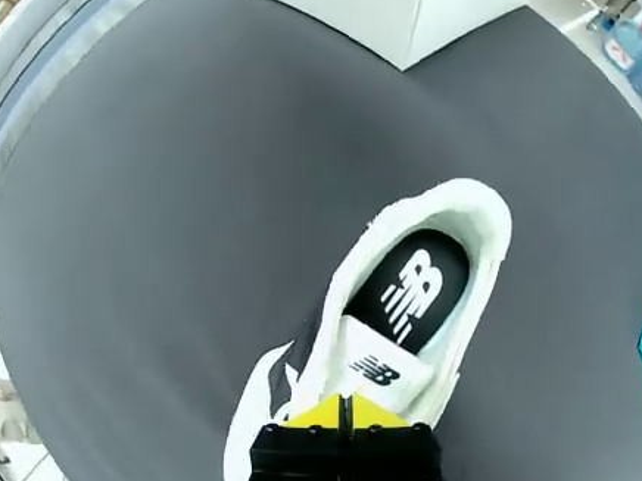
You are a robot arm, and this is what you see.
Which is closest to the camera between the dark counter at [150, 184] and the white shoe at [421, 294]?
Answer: white shoe
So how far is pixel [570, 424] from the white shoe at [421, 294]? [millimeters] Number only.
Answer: 233
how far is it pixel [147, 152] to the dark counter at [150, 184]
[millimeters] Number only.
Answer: 41
